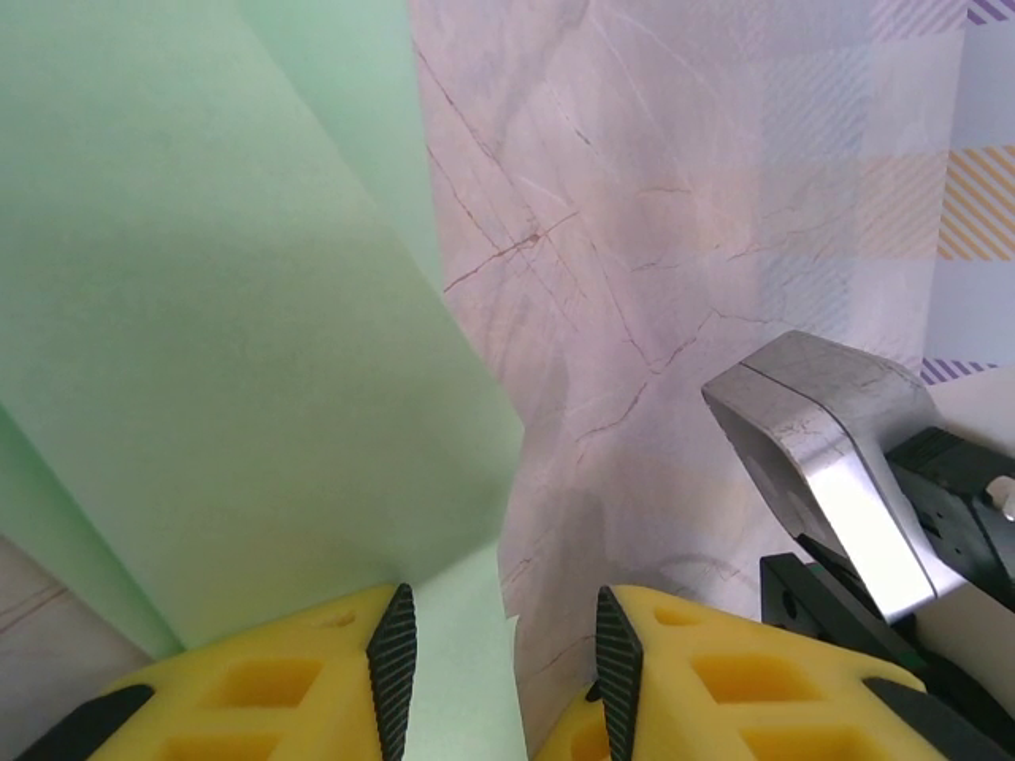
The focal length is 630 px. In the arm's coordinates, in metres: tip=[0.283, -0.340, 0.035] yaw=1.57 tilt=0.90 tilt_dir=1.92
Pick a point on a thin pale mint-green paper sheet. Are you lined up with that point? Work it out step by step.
Thin pale mint-green paper sheet: pixel (256, 397)
Going straight down, the gripper lands at: (442, 590)
Offset right in the image ≈ -0.030 m
Offset up in the image ≈ 0.037 m
Image right, in the arm's axes = (cos(yaw), sin(yaw)) = (cos(1.57), sin(1.57)) = (0.001, 1.000)
Image up, in the arm's axes = (-sin(yaw), cos(yaw)) = (-1.000, 0.001)
Move = offset right × image right + offset up × image up = -0.030 × (0.001, 1.000) + 0.037 × (-1.000, 0.001) = (-0.037, -0.030) m
Target = tip + move = (0.283, -0.340) + (-0.037, -0.030) = (0.246, -0.370) m
Length of the move = √((-0.037)² + (-0.030)²) = 0.048 m
Lined up (within 0.02 m)? 0.048 ≥ 0.02, so no
